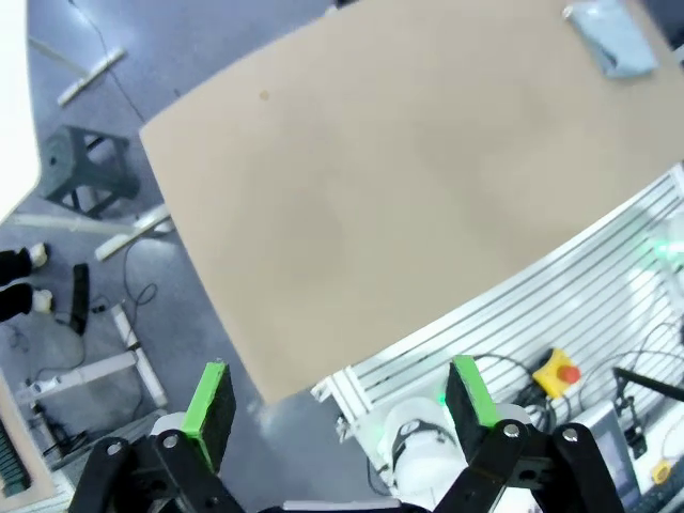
range to the spot at (218, 71): 1.60 m.
the spot at (232, 270) z distance from camera: 0.67 m.
viewer distance to the spot at (82, 43): 1.69 m.
depth of the spot at (537, 332): 0.75 m.
